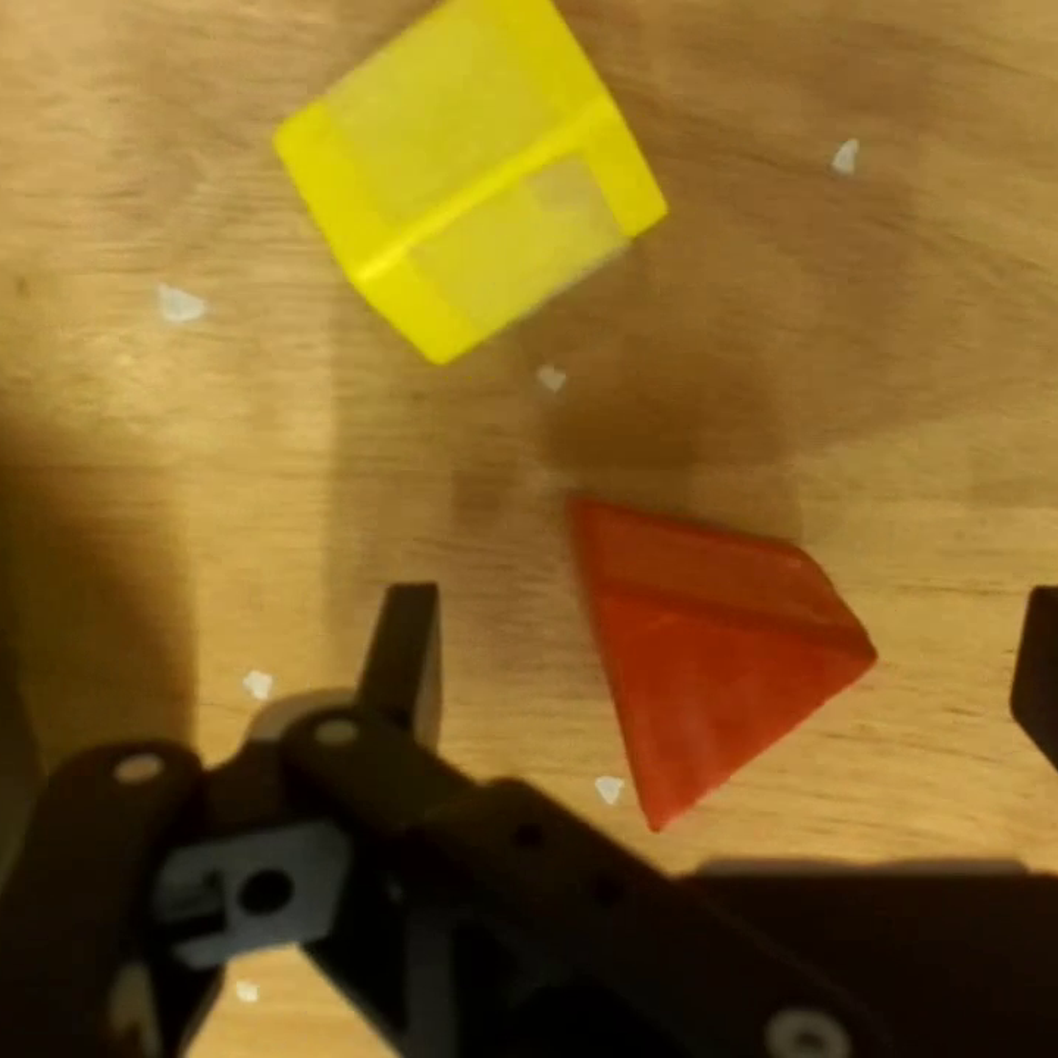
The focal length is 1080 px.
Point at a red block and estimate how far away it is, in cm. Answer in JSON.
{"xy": [728, 629], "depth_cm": 15.9}
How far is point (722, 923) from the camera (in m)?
0.077
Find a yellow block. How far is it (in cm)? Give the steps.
Position in the image: (466, 166)
Opposite edges: (336, 255), (600, 83)
Size in pixels = √((600 − 336)² + (255 − 83)²) = 315 px
Real size ≈ 4.1 cm
Depth = focal length × real size / size in pixels = 1080 × 4.1 / 315 = 14.1 cm
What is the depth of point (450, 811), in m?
0.093
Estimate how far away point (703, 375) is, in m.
0.189
